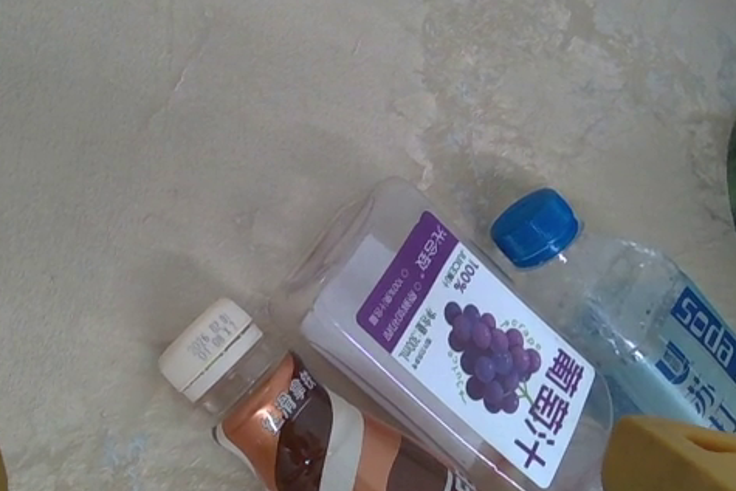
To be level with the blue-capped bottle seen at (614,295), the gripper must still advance 132 mm.
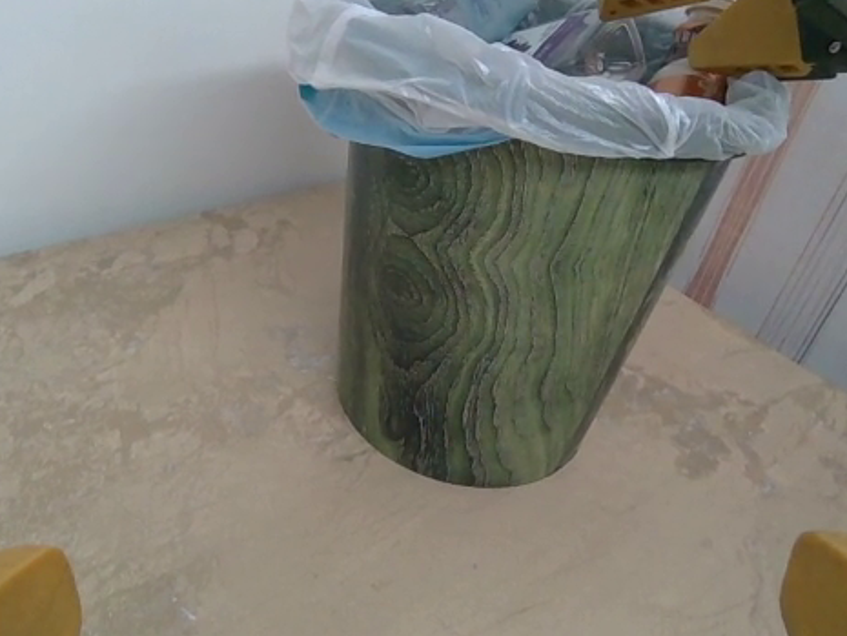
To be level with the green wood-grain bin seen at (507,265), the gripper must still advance 260 mm.
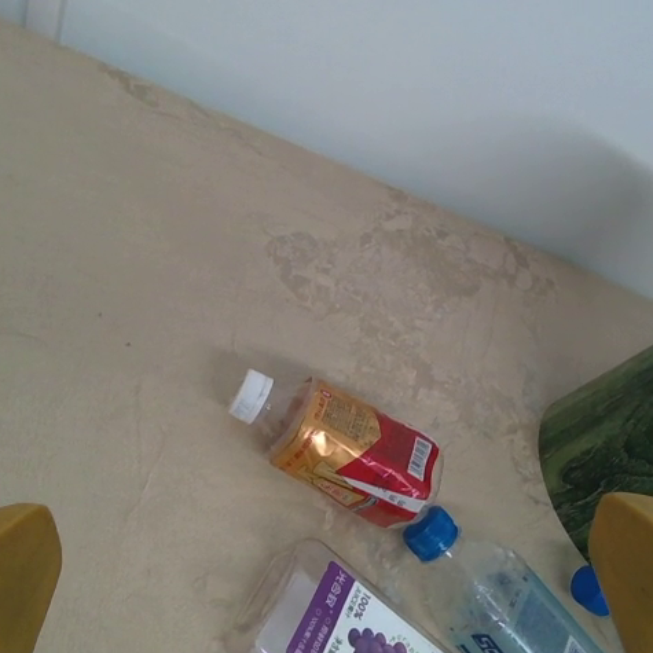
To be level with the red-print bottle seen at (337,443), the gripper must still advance 174 mm.
